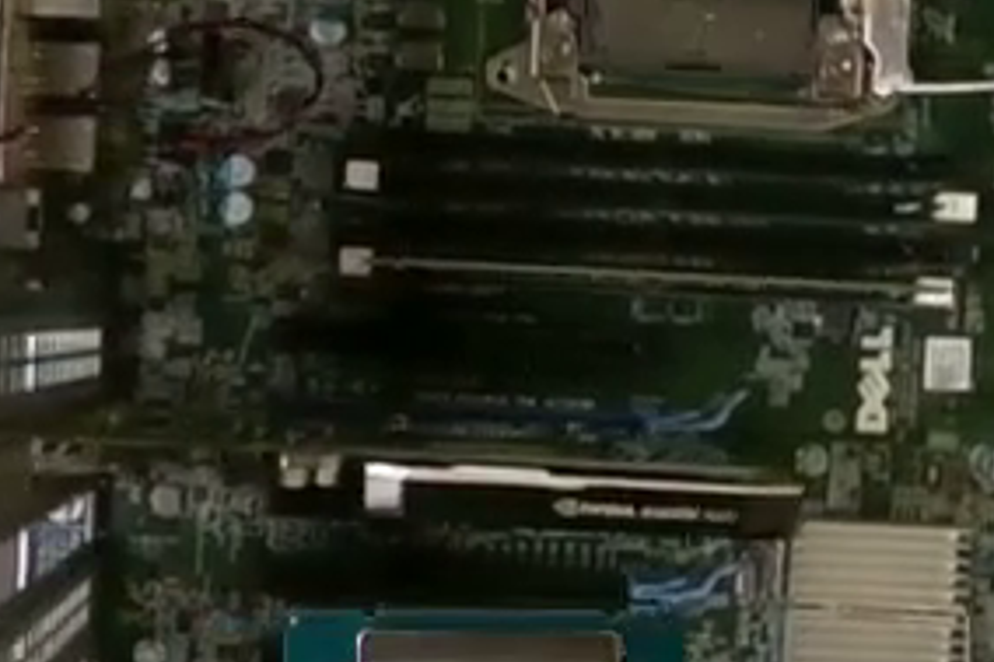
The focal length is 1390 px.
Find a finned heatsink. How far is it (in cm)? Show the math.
Location: (873, 614)
Endpoints: (789, 607), (967, 620)
Span in pixels = √((967 − 789)² + (620 − 607)²) = 178 px
Actual span ≈ 4.5 cm
Depth = focal length × actual span / span in pixels = 1390 × 4.5 / 178 = 35.1 cm
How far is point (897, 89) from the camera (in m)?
0.333
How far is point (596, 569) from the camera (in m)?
0.352
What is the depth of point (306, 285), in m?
0.349
